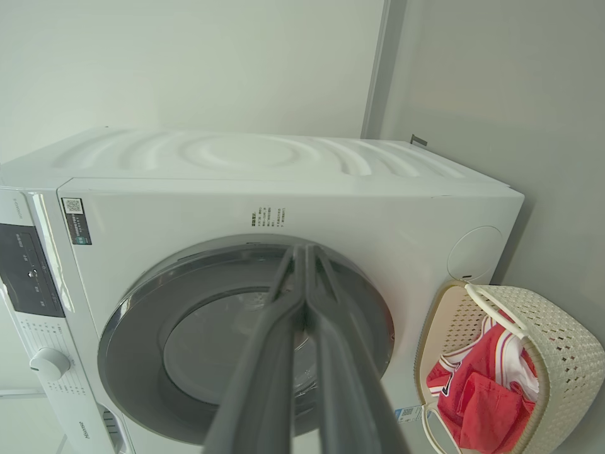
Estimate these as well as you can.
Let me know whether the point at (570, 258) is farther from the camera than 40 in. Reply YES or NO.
NO
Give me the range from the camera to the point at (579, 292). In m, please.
0.434 m
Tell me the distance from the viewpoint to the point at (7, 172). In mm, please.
423 mm
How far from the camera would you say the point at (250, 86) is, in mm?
915 mm
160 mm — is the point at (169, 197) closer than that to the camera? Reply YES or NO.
NO
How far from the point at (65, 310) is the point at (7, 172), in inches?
8.7 in
